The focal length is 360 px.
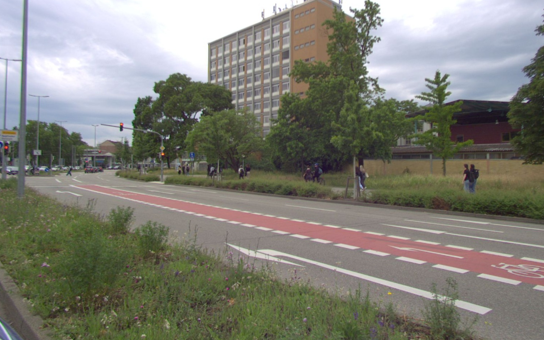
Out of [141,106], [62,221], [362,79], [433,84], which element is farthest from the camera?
[141,106]

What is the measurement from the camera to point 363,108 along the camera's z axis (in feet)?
59.9

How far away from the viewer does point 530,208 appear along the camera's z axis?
1164 cm

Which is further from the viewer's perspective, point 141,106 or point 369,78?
point 141,106

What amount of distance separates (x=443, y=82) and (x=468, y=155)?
54.0 feet

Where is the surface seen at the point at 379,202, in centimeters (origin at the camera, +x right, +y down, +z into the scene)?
(500, 149, 1663)

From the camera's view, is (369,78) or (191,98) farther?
(191,98)

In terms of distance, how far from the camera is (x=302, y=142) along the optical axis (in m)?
30.7

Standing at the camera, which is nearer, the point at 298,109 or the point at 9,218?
the point at 9,218

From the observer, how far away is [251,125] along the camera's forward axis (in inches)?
1772

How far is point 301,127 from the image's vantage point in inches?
1309

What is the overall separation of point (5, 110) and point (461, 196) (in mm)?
43853

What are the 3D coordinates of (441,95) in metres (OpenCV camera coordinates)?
(11.59, -4.95, 23.94)

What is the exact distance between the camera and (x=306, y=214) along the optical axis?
12.9 m

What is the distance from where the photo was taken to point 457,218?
39.7ft

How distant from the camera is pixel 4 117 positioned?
3895cm

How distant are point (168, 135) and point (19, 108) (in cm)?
6033

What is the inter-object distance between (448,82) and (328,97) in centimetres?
985

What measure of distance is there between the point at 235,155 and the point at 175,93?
102 ft

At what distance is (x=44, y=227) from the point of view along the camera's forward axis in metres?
7.80

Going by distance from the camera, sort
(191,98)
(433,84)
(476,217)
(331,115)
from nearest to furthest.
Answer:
(476,217)
(433,84)
(331,115)
(191,98)

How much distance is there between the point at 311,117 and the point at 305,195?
13675mm

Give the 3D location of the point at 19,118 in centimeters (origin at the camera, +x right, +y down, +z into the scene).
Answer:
(-907, -181, 1350)
